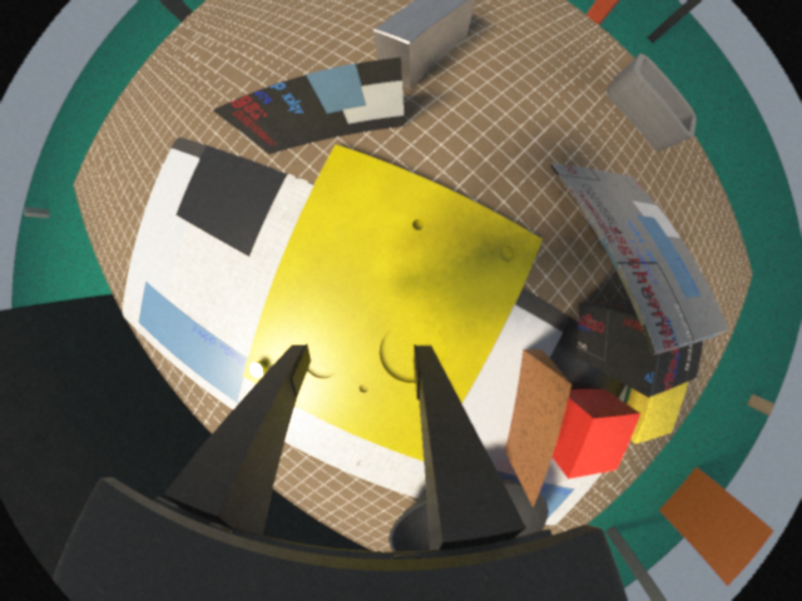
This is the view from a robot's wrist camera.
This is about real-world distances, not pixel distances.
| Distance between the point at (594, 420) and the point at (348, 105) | 26.9 cm |
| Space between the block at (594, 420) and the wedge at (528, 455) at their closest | 1.9 cm |
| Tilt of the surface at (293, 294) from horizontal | 0 degrees |
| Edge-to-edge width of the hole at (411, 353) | 4.7 cm |
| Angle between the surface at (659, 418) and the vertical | 90 degrees |
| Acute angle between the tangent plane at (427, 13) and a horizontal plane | 0 degrees |
